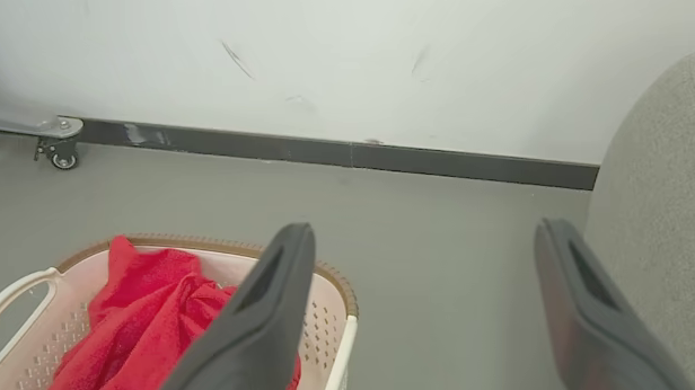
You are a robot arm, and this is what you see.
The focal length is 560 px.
Range to pixel (x=625, y=374) in mm?
It's 69 millimeters away.
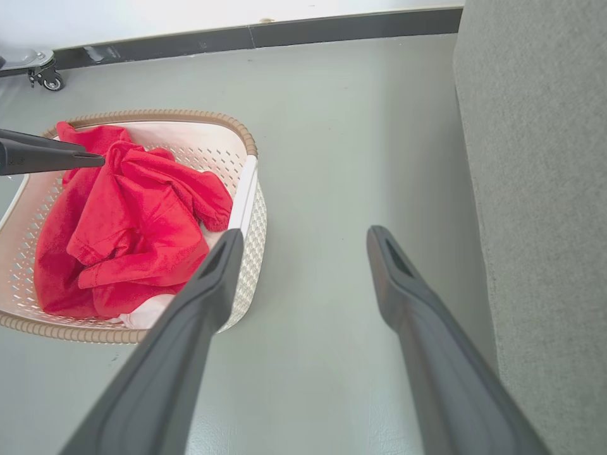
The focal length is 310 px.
Range to pixel (x=183, y=323) in mm?
It's 70 millimeters away.
